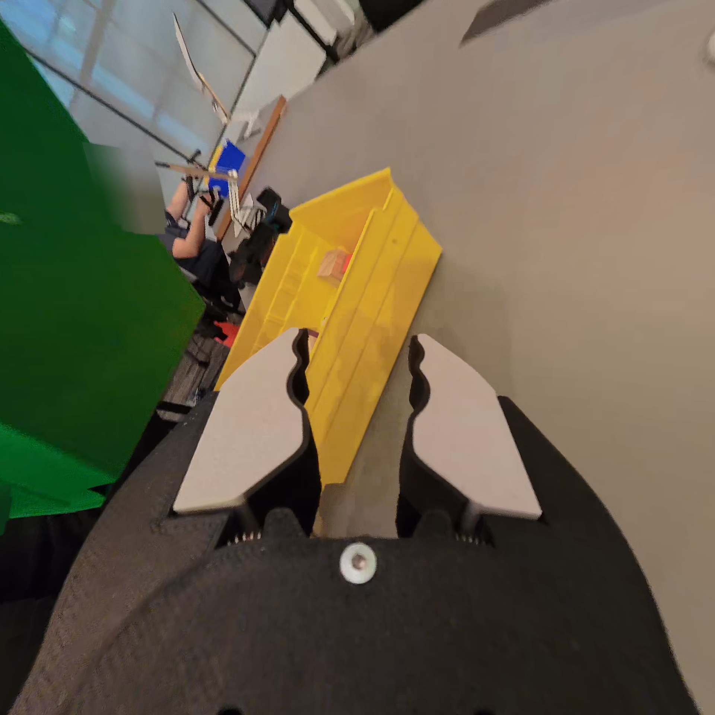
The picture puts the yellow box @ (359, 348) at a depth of 27.3 cm.
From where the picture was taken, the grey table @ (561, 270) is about 21.8 cm away.
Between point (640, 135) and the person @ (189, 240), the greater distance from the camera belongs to the person @ (189, 240).
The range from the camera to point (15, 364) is 15.3 cm.
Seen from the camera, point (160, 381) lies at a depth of 24.5 cm.
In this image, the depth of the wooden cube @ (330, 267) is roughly 40.5 cm.
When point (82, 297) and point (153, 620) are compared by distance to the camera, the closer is point (153, 620).
